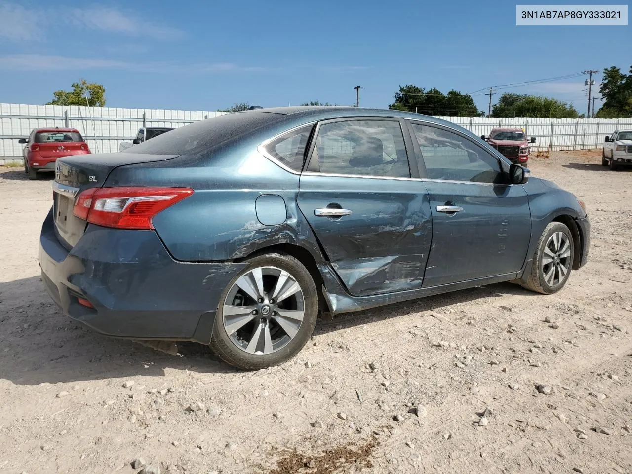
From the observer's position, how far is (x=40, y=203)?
1114cm

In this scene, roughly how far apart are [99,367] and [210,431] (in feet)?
3.50

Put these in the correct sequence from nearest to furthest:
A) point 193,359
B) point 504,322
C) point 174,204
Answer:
point 174,204 < point 193,359 < point 504,322

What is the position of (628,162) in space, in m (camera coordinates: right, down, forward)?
(13.41, -3.18, 23.77)

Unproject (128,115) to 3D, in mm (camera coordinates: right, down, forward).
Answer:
(-7893, -5106, 23359)

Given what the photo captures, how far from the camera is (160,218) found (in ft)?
9.67

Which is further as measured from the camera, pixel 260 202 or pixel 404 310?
pixel 404 310

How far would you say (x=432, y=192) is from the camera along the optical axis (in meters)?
4.00

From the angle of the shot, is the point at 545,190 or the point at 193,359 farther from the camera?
the point at 545,190

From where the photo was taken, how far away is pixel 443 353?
12.2 feet

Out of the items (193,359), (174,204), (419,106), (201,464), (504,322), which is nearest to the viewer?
(201,464)

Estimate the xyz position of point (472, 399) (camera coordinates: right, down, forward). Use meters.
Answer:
(0.88, 0.91, 3.10)

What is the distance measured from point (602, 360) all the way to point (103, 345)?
3312mm

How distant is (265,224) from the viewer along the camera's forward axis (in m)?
3.21

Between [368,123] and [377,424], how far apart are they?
205 centimetres

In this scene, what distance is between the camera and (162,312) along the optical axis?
3004 millimetres

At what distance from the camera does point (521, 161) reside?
78.3 ft

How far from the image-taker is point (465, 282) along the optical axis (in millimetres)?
4344

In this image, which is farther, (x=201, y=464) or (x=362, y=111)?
(x=362, y=111)

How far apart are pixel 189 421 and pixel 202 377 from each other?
1.64ft

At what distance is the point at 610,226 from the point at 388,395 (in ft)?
23.6

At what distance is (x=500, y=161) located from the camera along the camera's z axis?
457cm

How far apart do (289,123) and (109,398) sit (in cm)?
193
